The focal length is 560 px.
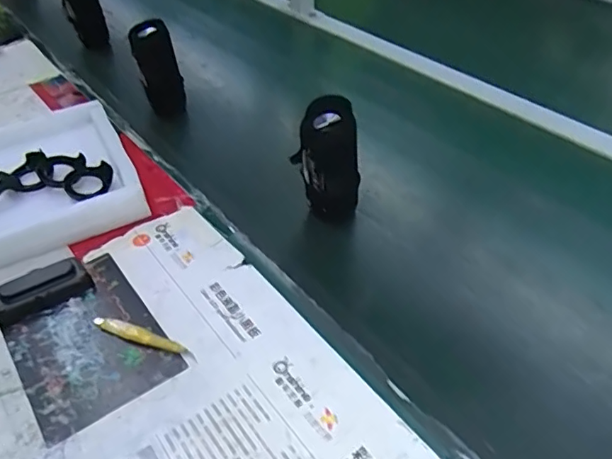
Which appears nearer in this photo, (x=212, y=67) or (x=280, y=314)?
(x=280, y=314)

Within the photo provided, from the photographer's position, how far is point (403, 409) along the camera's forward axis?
0.513m

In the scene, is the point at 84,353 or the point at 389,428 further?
the point at 84,353

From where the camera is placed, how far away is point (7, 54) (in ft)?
4.039

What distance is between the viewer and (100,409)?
52.7 centimetres

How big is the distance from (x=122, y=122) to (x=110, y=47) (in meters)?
0.383

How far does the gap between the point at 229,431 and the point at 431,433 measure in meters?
0.179

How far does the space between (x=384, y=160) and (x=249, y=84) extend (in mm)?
492

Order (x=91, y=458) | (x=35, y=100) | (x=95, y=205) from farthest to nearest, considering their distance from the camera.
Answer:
(x=35, y=100) → (x=95, y=205) → (x=91, y=458)

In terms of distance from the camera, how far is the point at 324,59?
1.362 meters

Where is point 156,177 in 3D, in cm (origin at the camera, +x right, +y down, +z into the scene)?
(-22.3, -7.8, 81.9)

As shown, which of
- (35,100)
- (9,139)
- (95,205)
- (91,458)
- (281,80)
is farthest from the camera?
(281,80)

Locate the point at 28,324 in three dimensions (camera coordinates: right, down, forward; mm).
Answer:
(-309, 106, 601)

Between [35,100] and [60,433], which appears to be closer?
[60,433]

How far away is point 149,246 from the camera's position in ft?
2.268

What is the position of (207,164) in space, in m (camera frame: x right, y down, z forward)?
(-0.169, -0.112, 0.951)

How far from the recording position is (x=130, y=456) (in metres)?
0.482

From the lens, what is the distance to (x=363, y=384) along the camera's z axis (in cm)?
53.6

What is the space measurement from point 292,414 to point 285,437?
0.074 ft

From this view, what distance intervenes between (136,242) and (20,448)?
10.97 inches

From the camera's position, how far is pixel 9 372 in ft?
1.815

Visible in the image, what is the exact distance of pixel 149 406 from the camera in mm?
526

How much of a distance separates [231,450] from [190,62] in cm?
73.0
